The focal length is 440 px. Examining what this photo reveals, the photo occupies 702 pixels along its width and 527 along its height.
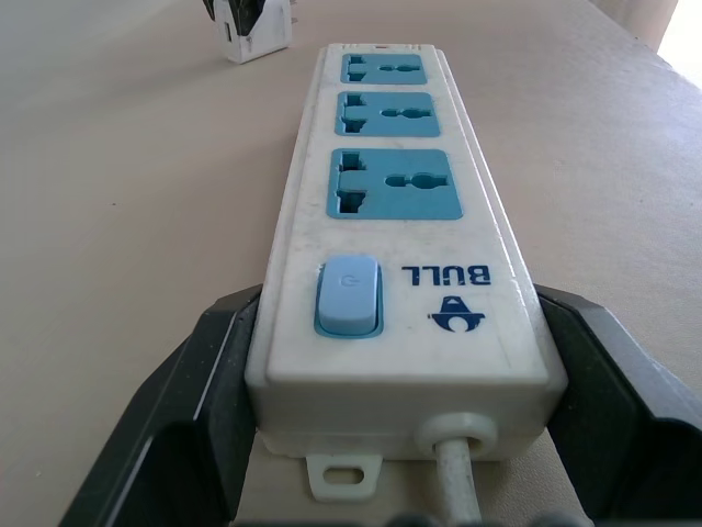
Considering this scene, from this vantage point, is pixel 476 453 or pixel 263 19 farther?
pixel 263 19

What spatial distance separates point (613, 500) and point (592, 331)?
0.085 feet

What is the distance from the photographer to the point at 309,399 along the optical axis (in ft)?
0.248

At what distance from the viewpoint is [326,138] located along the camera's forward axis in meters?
0.135

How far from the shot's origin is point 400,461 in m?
0.093

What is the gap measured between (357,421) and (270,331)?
0.023m

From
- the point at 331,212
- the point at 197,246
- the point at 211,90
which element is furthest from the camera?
the point at 211,90

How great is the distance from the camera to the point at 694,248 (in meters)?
0.139

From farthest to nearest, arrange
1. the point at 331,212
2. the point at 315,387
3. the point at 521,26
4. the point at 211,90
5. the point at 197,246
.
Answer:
the point at 521,26, the point at 211,90, the point at 197,246, the point at 331,212, the point at 315,387

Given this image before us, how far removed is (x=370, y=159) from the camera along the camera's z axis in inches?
4.92

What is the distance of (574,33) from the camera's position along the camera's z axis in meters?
0.292

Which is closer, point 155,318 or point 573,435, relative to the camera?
point 573,435

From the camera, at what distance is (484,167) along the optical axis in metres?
0.123

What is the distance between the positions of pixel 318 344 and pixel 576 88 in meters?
0.226

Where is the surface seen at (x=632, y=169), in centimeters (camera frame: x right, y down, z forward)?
(11.4, -3.9, 17.3)

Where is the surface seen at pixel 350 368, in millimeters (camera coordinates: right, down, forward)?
(0, 18, 74)

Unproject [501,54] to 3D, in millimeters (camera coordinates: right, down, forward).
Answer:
(93, -130, 264)

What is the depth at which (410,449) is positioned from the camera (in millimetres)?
88

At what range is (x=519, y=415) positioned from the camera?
0.079 m

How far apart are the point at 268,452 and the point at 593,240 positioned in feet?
0.391

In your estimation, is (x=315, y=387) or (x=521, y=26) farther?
(x=521, y=26)

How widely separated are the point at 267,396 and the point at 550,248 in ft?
0.345

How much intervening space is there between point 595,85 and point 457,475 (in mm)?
235
